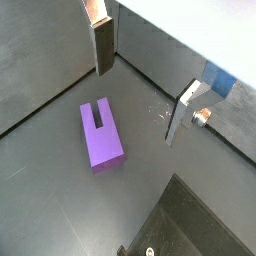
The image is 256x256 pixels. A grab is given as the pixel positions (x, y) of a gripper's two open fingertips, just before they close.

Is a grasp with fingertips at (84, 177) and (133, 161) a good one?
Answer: No

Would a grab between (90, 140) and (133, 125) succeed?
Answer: No

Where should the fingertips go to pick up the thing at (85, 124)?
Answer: [[80, 142], [120, 127]]

